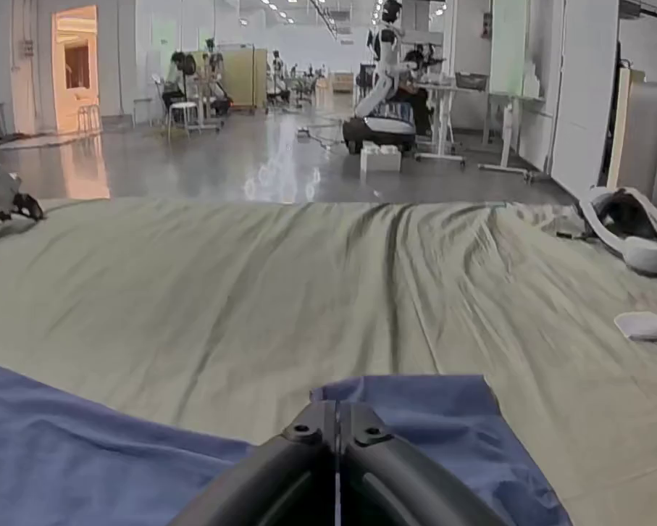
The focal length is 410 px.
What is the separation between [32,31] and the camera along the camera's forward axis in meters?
5.215

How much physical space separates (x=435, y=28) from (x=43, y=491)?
727.6 centimetres

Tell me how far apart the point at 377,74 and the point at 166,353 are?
12.338 feet

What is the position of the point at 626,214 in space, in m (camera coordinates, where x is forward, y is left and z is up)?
(0.715, -0.626, 0.094)

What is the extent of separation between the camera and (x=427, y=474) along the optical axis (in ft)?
0.243

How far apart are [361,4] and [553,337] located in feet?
22.828

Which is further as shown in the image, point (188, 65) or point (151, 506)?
point (188, 65)

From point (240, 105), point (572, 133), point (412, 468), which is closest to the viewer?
point (412, 468)

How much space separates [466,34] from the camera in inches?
186.45

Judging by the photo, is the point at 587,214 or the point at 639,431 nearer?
the point at 639,431

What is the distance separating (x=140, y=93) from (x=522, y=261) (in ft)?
22.246

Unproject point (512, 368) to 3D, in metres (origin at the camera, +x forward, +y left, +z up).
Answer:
(0.411, -0.198, -0.116)

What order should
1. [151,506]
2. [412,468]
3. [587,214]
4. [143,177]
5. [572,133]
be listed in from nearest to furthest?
[412,468] → [151,506] → [587,214] → [572,133] → [143,177]

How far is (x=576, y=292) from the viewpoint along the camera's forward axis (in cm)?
55.1

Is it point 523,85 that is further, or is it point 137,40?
point 137,40

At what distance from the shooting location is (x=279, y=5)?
19.748 ft

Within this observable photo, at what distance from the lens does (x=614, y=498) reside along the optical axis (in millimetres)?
250

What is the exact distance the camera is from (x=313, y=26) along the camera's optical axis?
612.7 centimetres

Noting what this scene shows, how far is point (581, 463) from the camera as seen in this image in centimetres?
28.9

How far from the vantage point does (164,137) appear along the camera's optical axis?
16.820 ft

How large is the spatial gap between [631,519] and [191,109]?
6157 millimetres

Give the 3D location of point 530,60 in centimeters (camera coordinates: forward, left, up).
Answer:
(314.3, -183.2, 181.5)

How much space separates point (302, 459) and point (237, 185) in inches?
126.48
